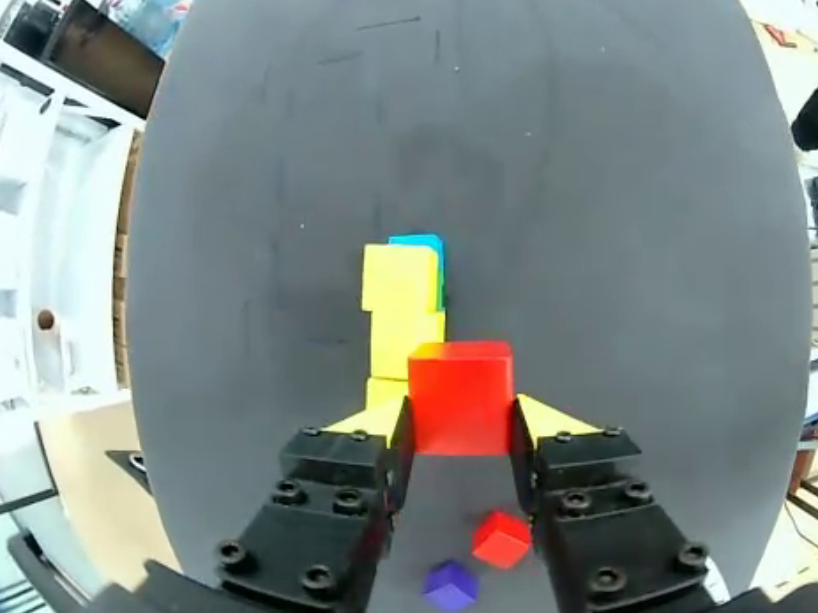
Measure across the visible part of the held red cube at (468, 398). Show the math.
Physical size ≈ 3.1 cm
Edge pixels: (408, 398), (515, 398)
Size in the image = 515 - 408 = 107 px
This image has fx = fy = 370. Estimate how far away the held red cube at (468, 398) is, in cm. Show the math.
Distance from the camera = focal length · physical size / size in the image = 370 · 3.1 / 107 = 10.7 cm
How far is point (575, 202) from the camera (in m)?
0.25
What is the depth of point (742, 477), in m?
0.22
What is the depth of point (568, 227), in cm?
25.1
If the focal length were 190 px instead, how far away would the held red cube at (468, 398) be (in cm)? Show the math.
Distance from the camera = focal length · physical size / size in the image = 190 · 3.1 / 107 = 5.5 cm
